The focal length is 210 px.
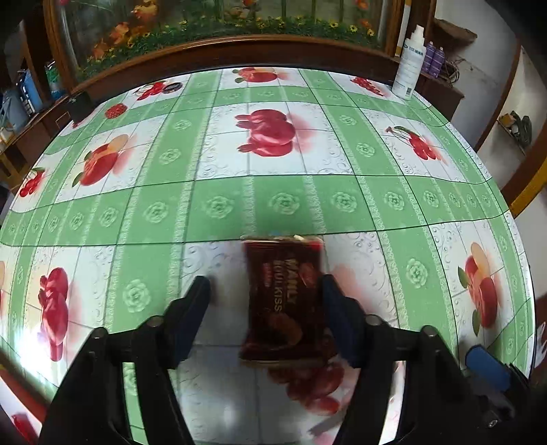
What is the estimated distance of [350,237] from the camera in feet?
0.455

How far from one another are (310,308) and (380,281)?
0.058m

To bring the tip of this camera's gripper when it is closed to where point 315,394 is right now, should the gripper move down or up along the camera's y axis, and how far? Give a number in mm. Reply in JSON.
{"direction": "down", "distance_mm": 56}

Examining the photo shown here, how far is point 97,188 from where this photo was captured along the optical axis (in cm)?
16.4

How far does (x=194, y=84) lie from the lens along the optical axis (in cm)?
27.6

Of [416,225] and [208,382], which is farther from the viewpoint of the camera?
[416,225]

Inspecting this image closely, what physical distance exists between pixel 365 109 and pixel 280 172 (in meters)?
0.190

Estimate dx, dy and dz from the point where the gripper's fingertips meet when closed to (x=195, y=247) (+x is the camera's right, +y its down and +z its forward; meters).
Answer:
(-0.045, -0.021, 0.004)

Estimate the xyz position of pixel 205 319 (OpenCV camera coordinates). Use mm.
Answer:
(-33, 54, 110)

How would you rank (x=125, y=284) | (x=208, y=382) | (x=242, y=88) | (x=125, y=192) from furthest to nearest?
1. (x=242, y=88)
2. (x=125, y=192)
3. (x=125, y=284)
4. (x=208, y=382)

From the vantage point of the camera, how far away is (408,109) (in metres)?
0.263

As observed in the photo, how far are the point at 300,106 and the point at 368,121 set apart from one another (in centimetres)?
8.9

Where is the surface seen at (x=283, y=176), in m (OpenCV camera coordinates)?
(0.016, -0.040, 0.167)

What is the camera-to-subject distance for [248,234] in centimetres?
13.9

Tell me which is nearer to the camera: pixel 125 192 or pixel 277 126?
pixel 125 192

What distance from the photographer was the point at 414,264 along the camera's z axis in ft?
0.416

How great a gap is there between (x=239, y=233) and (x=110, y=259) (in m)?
0.101

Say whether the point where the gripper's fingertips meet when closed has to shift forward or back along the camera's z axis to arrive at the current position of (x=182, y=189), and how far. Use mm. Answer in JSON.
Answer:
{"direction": "forward", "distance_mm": 29}

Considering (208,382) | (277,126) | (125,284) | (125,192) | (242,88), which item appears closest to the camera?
(208,382)

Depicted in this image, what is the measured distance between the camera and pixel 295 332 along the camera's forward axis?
0.096 m

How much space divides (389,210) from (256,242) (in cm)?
11.4

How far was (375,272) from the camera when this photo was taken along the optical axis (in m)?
0.125

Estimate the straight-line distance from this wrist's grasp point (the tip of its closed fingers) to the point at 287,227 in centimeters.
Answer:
4.0

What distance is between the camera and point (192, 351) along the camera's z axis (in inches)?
3.95

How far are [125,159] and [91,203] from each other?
6.1cm

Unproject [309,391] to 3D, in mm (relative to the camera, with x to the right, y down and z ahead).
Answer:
(25, 89, 87)

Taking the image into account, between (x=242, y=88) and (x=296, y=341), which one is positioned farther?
(x=242, y=88)
